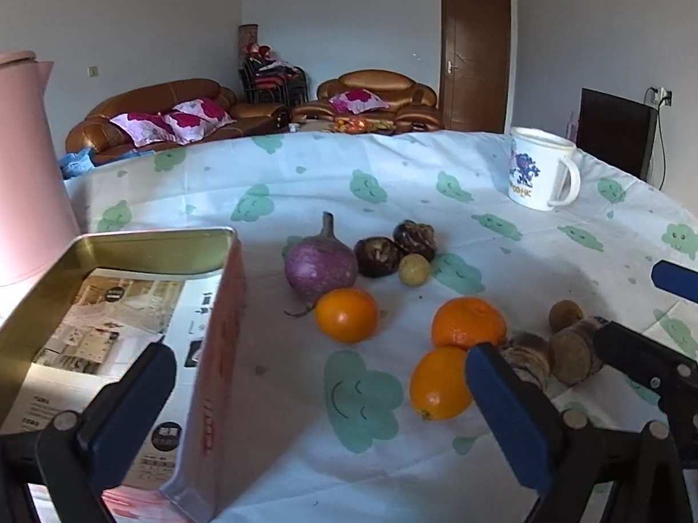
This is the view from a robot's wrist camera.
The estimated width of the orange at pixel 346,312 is 4 cm.
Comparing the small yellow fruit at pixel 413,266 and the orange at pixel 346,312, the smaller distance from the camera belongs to the orange.
